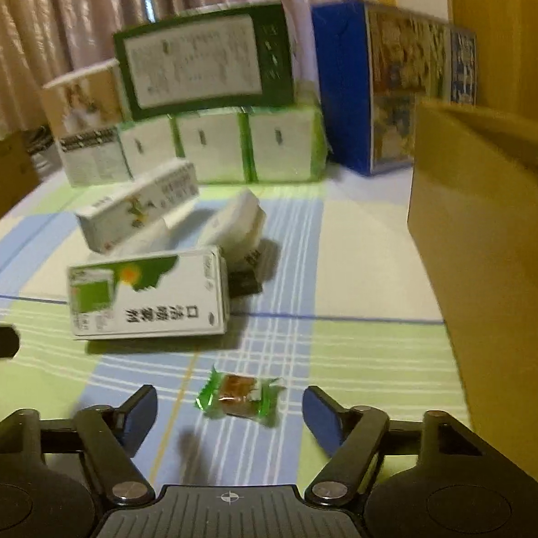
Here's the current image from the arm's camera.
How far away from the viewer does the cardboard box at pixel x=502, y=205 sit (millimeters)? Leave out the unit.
118
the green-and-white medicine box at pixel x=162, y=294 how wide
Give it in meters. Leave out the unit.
0.054
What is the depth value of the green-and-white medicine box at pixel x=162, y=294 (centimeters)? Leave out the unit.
21.8
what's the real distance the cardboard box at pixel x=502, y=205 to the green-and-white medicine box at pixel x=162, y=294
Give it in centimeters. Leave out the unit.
20.3
